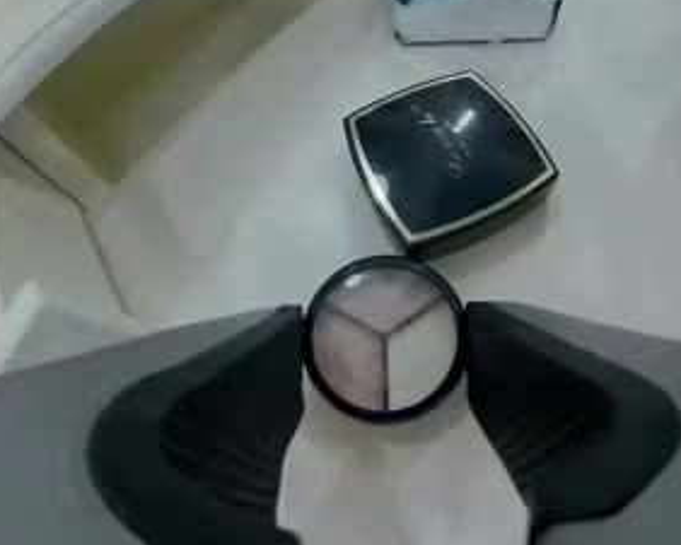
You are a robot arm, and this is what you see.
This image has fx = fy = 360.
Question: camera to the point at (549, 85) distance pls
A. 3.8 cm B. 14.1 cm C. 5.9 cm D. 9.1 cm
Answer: B

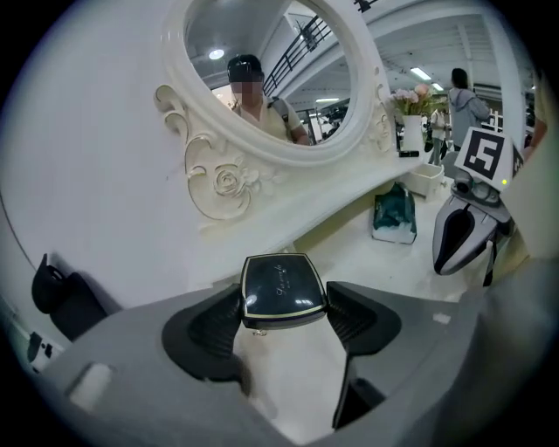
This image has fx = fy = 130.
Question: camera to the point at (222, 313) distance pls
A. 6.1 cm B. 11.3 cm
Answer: A

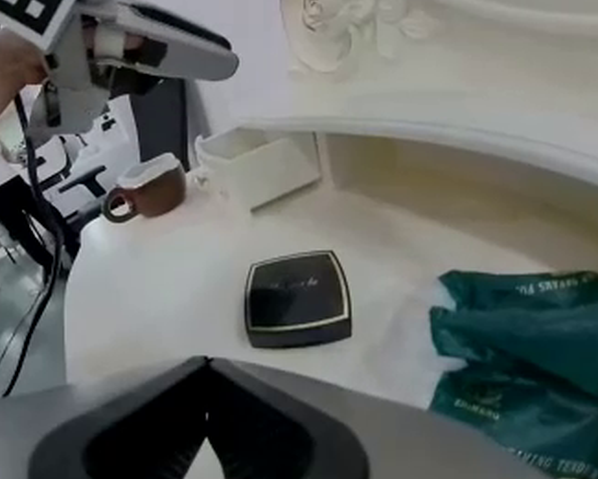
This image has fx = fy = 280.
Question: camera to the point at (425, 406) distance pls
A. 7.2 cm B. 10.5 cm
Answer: B

